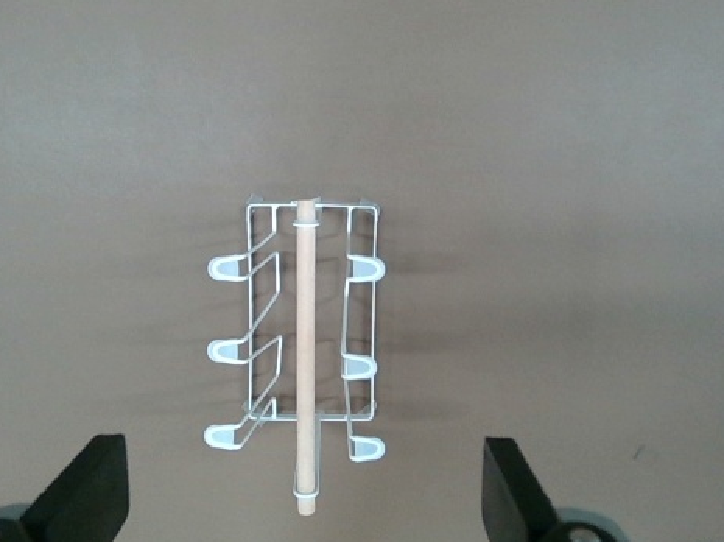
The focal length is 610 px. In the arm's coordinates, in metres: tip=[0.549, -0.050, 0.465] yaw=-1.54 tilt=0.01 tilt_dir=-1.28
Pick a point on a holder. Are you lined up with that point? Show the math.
Holder: at (305, 450)
Where the gripper would land: (328, 267)
Gap right in the image ≈ -0.019 m
Gap up in the image ≈ -0.123 m
Image right, in the arm's axes = (cos(yaw), sin(yaw)) = (cos(-1.54), sin(-1.54)) = (0.031, -1.000)
Image up, in the arm's axes = (-sin(yaw), cos(yaw)) = (1.000, 0.031)
Move = gap right · image right + gap up · image up = -0.019 · (0.031, -1.000) + (-0.123) · (1.000, 0.031) = (-0.124, 0.015) m
New position = tip + move = (0.549, -0.050) + (-0.124, 0.015) = (0.425, -0.035) m
Length of the move = √((-0.124)² + 0.015²) = 0.125 m
Lined up (within 0.02 m)? 0.125 ≥ 0.02, so no
